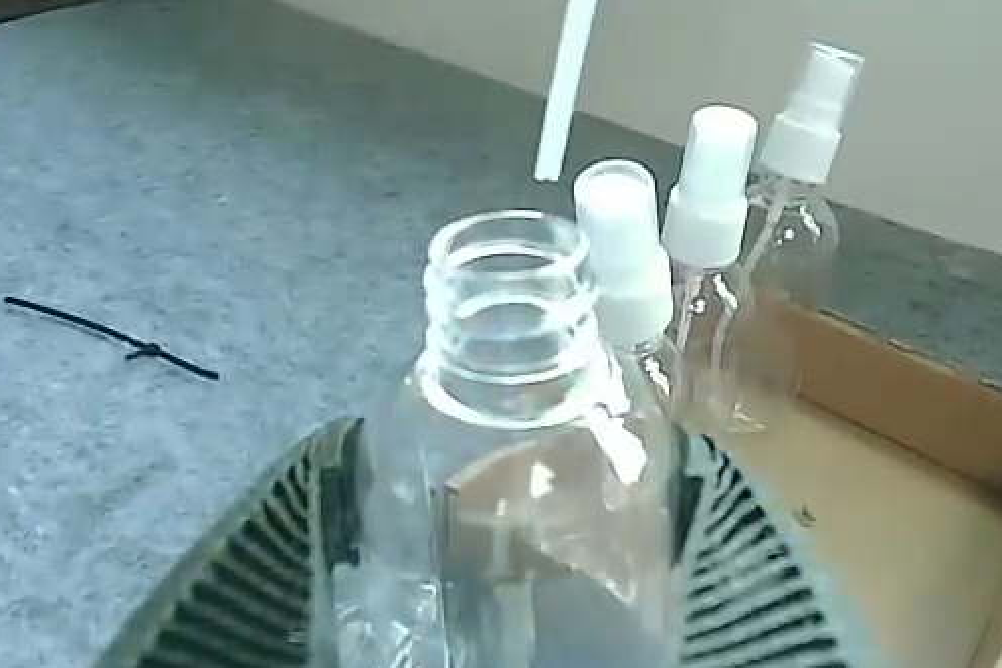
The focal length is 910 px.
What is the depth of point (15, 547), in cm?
28.5
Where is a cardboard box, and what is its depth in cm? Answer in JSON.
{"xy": [936, 485], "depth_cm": 32.8}
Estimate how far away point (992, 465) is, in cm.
32.2
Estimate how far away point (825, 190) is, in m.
0.501
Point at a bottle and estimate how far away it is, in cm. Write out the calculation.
Location: (518, 459)
Endpoints: (360, 486), (667, 483)
Apparent span = sqrt((667 - 360)^2 + (486 - 483)^2) = 307 px
Actual span ≈ 3.7 cm
Depth = focal length * actual span / apparent span = 910 * 3.7 / 307 = 11.0 cm
